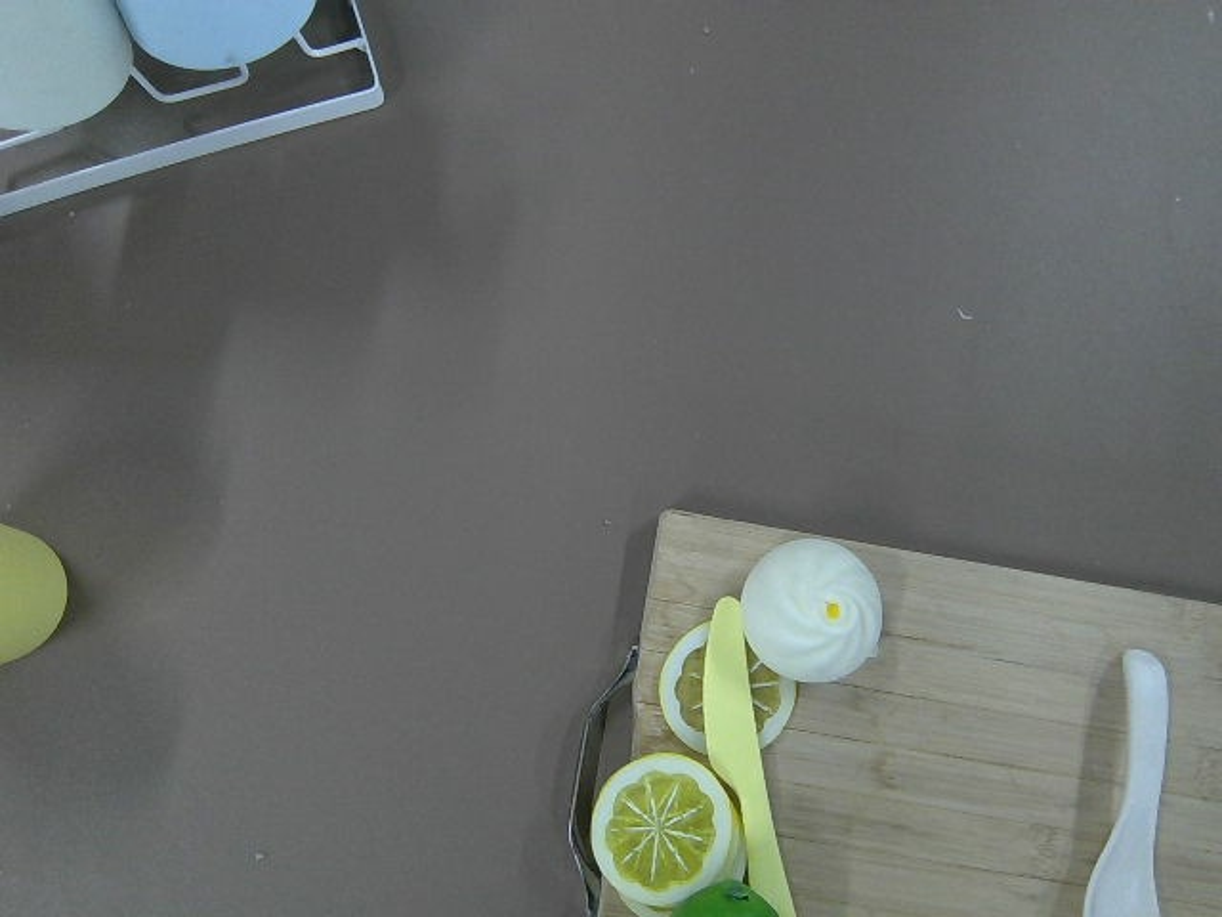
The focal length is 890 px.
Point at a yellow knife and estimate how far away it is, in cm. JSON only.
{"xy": [736, 759], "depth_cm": 37.1}
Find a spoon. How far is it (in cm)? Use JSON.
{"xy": [1121, 889], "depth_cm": 37.2}
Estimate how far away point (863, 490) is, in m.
0.42
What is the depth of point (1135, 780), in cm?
37.4
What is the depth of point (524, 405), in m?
0.41
